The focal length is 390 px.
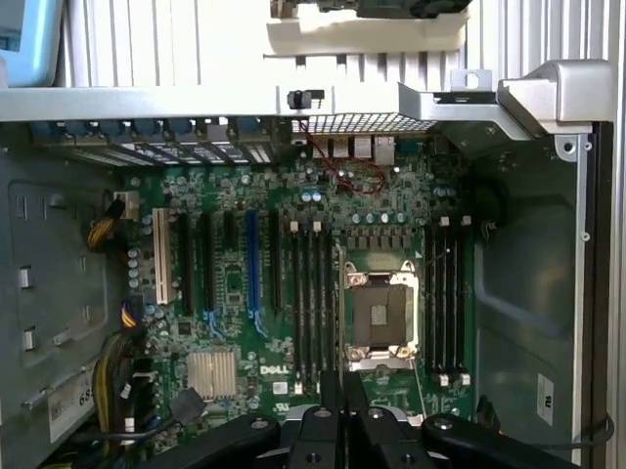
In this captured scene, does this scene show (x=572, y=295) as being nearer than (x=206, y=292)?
Yes

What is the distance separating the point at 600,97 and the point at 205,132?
0.747 ft

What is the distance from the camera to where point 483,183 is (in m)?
0.335

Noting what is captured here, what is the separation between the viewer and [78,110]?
0.652ft

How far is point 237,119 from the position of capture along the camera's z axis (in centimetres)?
23.0

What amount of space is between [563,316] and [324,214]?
0.203 metres

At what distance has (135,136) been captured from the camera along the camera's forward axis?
0.789ft

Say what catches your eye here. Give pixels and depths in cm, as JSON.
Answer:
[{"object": "socket", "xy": [380, 315], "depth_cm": 36.5}]

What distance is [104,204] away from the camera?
32.8 centimetres

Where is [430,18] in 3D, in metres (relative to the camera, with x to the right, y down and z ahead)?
(0.106, -0.197, 0.340)

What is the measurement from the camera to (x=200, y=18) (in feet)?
1.193

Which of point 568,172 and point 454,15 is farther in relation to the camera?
point 454,15

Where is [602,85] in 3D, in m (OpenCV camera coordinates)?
(0.158, -0.084, 0.207)

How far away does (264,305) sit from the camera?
0.361 metres

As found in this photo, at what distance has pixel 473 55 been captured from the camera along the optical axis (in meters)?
0.376

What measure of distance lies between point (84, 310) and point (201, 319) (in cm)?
9.9

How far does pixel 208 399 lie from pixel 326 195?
220mm
